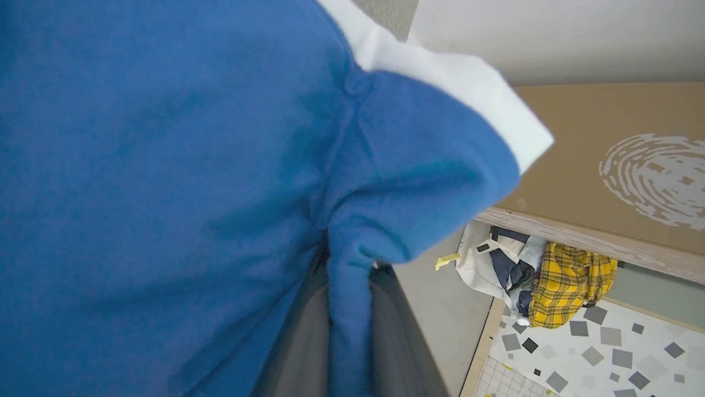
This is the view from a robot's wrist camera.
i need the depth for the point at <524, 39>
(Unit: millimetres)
389 millimetres
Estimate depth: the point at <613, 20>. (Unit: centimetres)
32 centimetres
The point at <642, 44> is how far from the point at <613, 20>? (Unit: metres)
0.06 metres
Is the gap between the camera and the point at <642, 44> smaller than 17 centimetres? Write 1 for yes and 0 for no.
0
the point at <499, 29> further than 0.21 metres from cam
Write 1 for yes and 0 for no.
1
